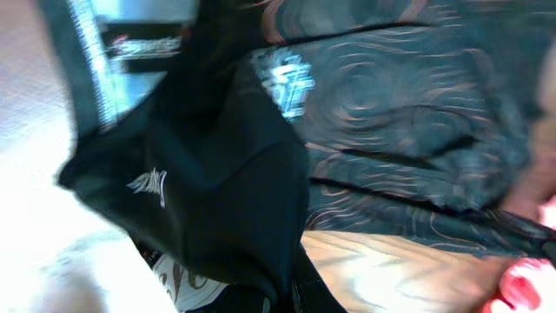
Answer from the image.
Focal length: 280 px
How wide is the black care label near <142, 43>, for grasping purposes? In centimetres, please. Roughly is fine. Approximately 3 cm.
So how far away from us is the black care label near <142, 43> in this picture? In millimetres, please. Looks like 171 mm.
